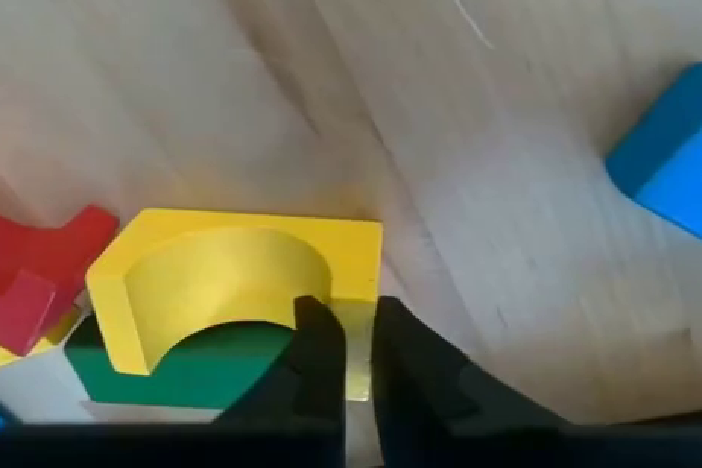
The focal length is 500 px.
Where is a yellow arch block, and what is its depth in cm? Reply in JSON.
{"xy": [198, 269], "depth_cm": 11.9}
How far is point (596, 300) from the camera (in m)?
0.120
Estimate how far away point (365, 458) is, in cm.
16.9
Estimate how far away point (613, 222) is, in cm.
10.8
